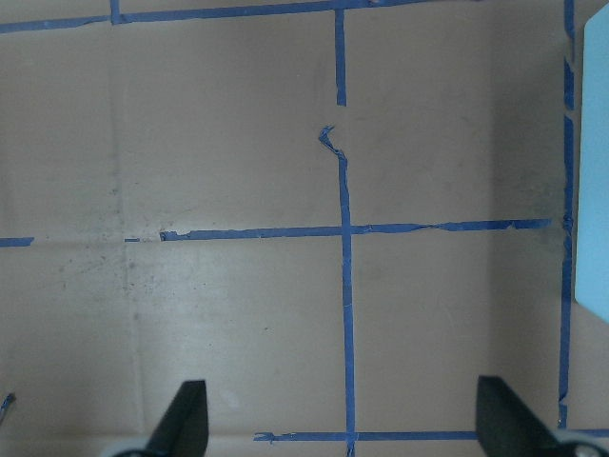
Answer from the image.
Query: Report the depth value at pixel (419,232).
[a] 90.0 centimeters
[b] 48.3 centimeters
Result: b
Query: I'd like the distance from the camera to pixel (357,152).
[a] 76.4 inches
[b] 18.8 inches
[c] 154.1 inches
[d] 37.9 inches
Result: b
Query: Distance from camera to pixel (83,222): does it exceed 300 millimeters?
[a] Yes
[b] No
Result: a
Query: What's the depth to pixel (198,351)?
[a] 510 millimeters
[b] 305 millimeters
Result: a
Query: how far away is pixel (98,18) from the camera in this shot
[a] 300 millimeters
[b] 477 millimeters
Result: b
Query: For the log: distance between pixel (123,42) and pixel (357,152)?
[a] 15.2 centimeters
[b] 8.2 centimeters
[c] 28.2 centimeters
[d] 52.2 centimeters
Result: c
